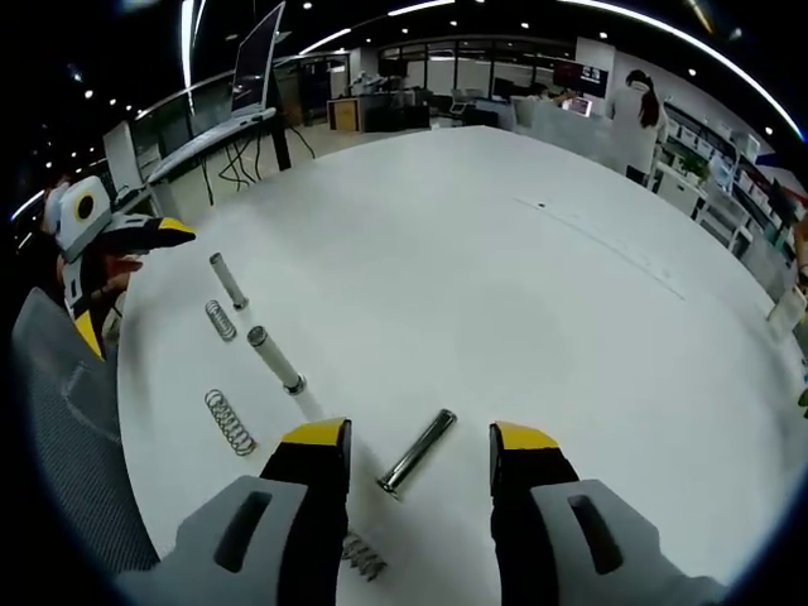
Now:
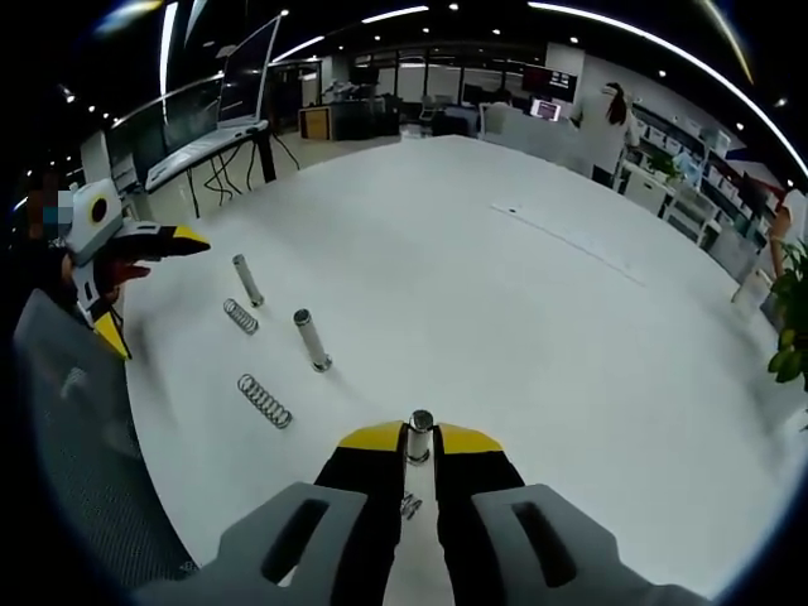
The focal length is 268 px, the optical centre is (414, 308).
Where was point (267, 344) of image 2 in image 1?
[242, 354]
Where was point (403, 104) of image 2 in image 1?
[433, 97]
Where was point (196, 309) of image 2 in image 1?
[183, 308]
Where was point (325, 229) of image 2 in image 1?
[326, 222]
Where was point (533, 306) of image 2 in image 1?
[561, 324]
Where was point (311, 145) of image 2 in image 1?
[338, 136]
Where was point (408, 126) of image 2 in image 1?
[439, 119]
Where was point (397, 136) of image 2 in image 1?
[426, 129]
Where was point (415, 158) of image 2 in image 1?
[439, 148]
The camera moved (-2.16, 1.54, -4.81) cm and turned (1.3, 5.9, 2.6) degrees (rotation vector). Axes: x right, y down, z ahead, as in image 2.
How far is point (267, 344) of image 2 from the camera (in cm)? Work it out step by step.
In image 1: (242, 354)
Lens distortion: too large to triangulate
Estimated depth ≈ 21.2 cm
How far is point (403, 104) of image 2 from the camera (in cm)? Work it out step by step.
In image 1: (433, 97)
Lens distortion: too large to triangulate
Estimated depth ≈ 431.5 cm
